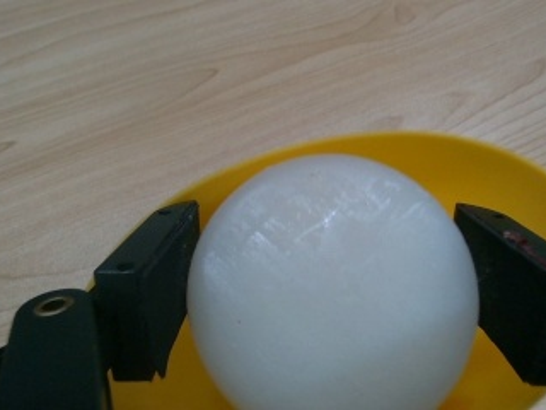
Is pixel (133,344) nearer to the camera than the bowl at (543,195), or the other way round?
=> Pixel (133,344)
